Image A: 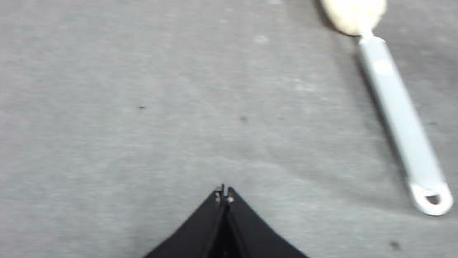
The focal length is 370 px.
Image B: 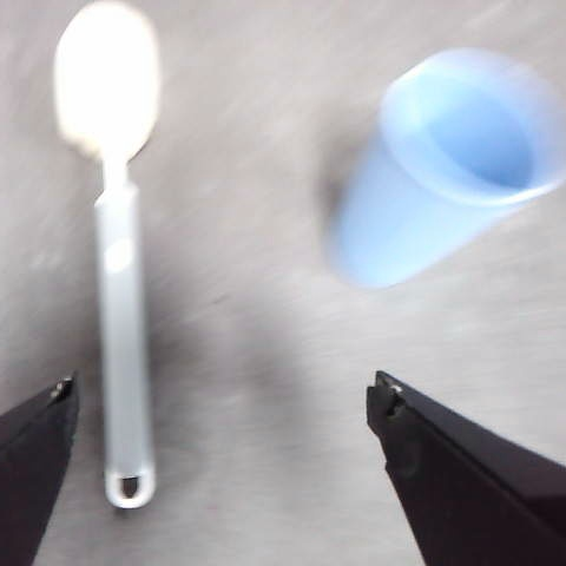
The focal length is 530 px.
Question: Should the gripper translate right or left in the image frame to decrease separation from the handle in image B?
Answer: Left

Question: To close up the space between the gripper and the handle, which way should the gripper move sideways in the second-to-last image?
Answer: Right

